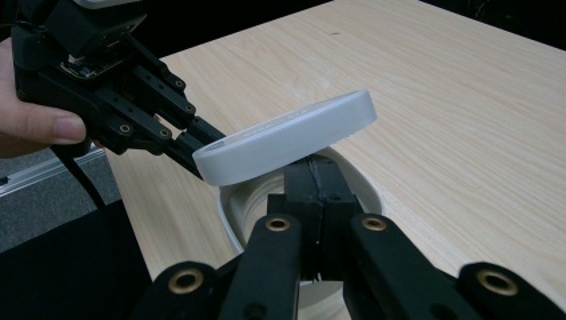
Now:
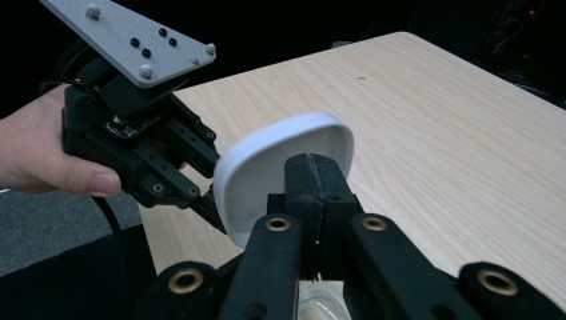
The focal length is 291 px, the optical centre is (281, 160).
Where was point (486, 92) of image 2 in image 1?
[463, 34]
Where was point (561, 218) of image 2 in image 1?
[541, 139]
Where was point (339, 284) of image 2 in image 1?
hidden
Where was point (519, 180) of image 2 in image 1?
[499, 110]
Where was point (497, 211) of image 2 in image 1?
[477, 139]
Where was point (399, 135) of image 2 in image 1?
[376, 81]
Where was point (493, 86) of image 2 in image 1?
[469, 28]
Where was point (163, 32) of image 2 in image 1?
moved
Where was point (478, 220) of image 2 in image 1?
[458, 149]
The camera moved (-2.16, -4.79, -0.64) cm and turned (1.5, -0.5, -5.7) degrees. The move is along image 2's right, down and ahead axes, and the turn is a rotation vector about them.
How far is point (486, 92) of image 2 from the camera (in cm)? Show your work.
Same point in image 1: (463, 34)
Lens distortion: small
With the camera's turn undone = (463, 34) rotated by (-1.5, 0.5, 5.7) degrees = (476, 61)
Disparity in y = 61 − 92 = -31 px
Pixels from centre = 61 − 160 = -99 px
Depth = (focal length × move down − pixels from centre × move ahead) / disparity = (291 × (-4.79) − (-99) × (-0.64)) / (-31) = (-1393.89 − 63.36) / (-31) = -1457.25 / (-31) = 47.0 cm
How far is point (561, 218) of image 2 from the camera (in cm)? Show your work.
Same point in image 1: (541, 139)
Lens distortion: small
With the camera's turn undone = (541, 139) rotated by (-1.5, 0.5, 5.7) degrees = (546, 173)
Disparity in y = 173 − 218 = -45 px
Pixels from centre = 173 − 160 = 13 px
Depth = (focal length × move down − pixels from centre × move ahead) / disparity = (291 × (-4.79) − 13 × (-0.64)) / (-45) = (-1393.89 − (-8.32)) / (-45) = -1385.57 / (-45) = 30.8 cm
